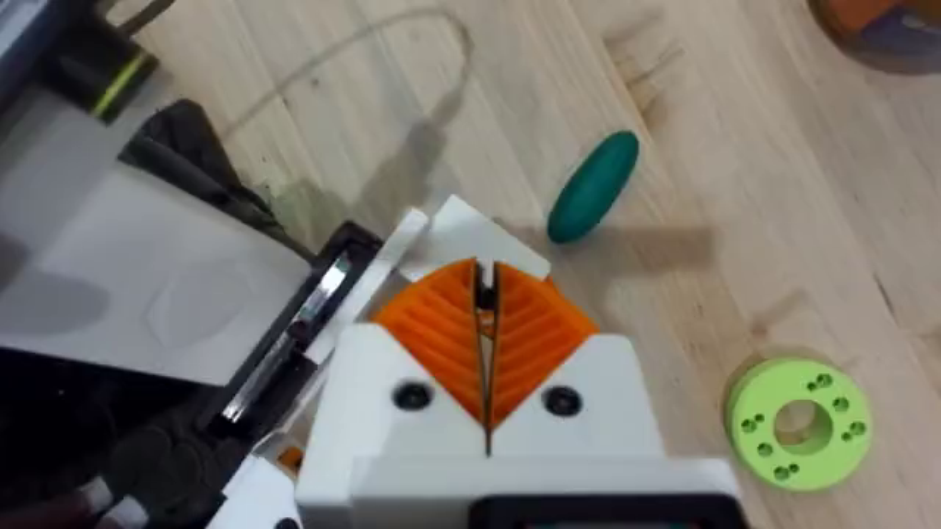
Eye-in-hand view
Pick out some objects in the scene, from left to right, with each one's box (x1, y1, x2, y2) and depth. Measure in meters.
black cylinder: [44, 16, 157, 123], 0.123 m
green oval object: [547, 131, 640, 244], 0.358 m
green oval object: [725, 359, 873, 491], 0.354 m

